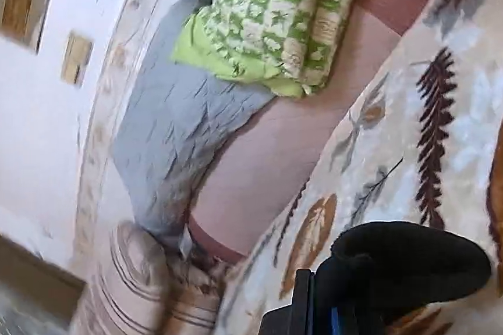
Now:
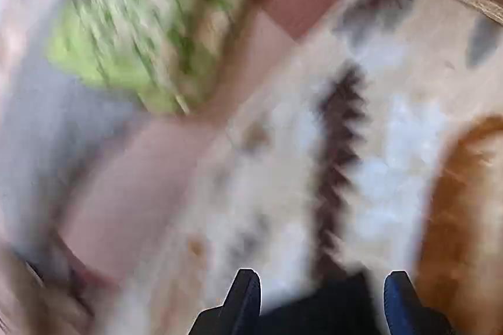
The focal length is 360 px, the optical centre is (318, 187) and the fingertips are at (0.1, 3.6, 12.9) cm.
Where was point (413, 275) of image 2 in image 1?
[489, 187]
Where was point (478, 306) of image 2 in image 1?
out of view
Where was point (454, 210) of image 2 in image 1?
out of view
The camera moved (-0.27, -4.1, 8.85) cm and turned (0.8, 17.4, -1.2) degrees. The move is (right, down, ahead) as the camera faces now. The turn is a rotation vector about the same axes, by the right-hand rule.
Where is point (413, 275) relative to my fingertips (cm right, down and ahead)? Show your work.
In image 1: (489, 187)
Lens distortion: significant, but it mostly cancels in the depth
Corrected for the turn = (489, 187) rotated by (-0.8, -17.4, 1.2) degrees = (369, 194)
Shift in y = 194 - 275 = -81 px
Pixels from centre = 194 - 187 = 7 px
Depth = (focal length · move down - pixels from centre · move ahead) / shift = (360 · (-4.1) - 7 · 8.85) / (-81) = (-1476 - 61.95) / (-81) = -1537.95 / (-81) = 19.0 cm
Right of the camera ≈ 5.2 cm
Down from the camera ≈ 4.9 cm
From the fingertips = (right, down, depth) - fingertips = (5.2, 4.9, 19.0) - (0.1, 3.6, 12.9) = (5.1, 1.3, 6.1) cm
Between the fingers? no
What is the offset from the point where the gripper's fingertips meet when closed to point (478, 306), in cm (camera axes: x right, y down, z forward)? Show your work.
In image 1: out of view, so can't triangulate
Depth ≈ 14.5 cm
Right of the camera ≈ 7.3 cm
Down from the camera ≈ 5.4 cm
From the fingertips = (right, down, depth) - fingertips = (7.3, 5.4, 14.5) - (0.1, 3.6, 12.9) = (7.2, 1.8, 1.6) cm
Between the fingers? no
